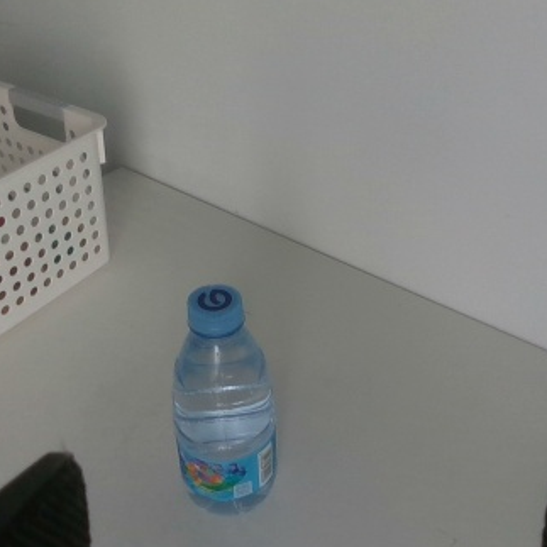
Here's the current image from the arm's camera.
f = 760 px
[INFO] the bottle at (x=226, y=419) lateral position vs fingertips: 1.6 inches left
